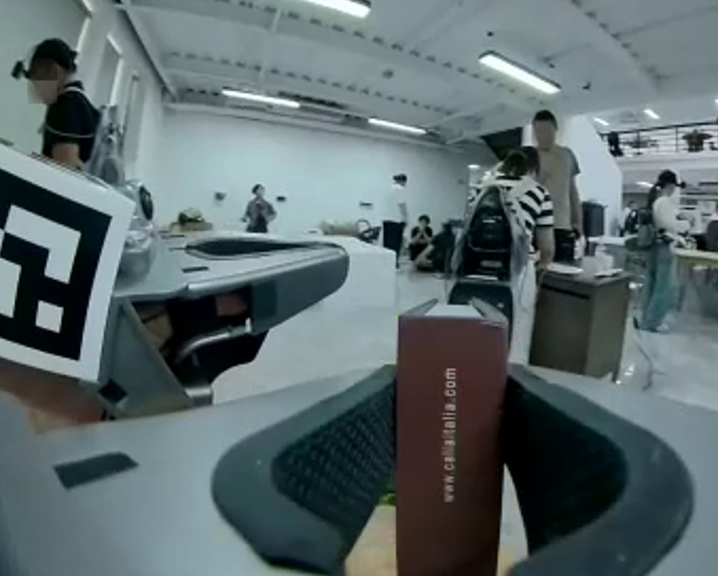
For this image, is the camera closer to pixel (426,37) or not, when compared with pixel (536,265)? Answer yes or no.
No

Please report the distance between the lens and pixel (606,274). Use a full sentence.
From the viewpoint of this photo, pixel (606,274) is 1.25 m away.

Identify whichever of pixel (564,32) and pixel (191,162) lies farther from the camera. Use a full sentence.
Between pixel (564,32) and pixel (191,162), the one lying at greater depth is pixel (191,162).

